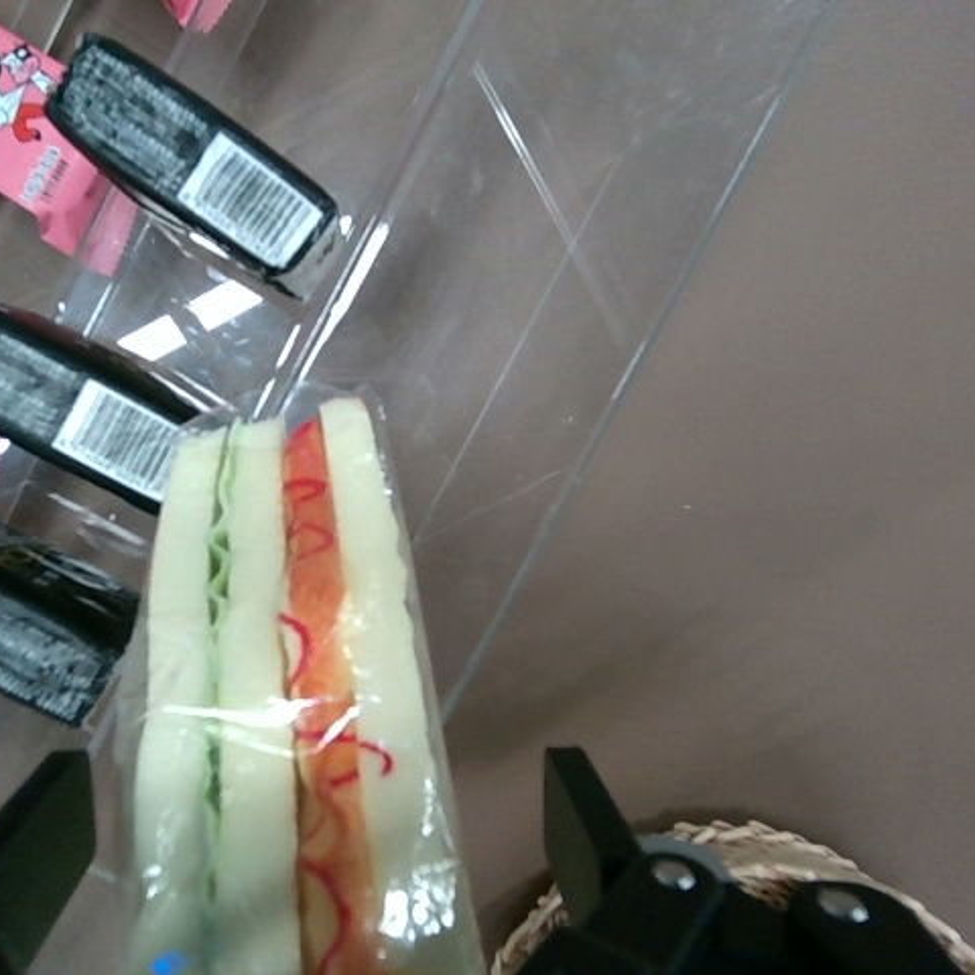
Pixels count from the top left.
- side offset the sandwich: left 0.3 cm
